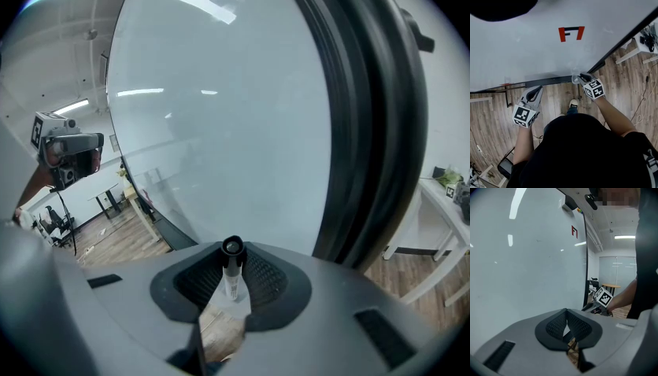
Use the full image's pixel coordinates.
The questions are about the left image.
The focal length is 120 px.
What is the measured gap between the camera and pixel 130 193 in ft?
3.709

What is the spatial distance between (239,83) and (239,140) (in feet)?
0.125

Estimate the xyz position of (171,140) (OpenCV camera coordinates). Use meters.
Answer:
(-0.080, -0.061, 0.133)

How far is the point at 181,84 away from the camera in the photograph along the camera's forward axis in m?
0.086

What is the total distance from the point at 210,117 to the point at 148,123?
6.20 inches

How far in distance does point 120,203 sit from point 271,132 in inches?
150.28

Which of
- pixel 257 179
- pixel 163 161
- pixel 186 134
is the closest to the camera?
pixel 257 179

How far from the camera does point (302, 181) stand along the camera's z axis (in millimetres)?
68

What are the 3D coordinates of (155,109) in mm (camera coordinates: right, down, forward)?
(-111, -110, 129)

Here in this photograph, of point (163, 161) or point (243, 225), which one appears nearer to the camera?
point (243, 225)

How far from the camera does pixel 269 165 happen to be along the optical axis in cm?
7.7

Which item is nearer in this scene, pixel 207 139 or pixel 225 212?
pixel 207 139

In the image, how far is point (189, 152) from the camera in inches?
4.79

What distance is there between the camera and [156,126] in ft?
0.478

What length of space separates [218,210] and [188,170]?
6.1cm

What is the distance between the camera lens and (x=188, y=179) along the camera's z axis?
14.9 cm

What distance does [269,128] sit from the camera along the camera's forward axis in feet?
0.216
